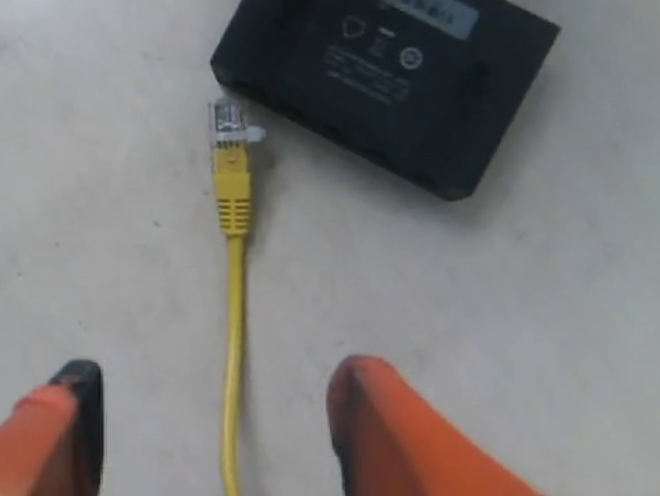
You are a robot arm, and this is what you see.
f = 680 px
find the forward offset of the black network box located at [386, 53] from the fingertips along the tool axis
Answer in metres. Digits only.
0.093

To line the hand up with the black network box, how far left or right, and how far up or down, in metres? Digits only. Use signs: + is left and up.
[-0.045, +0.050]

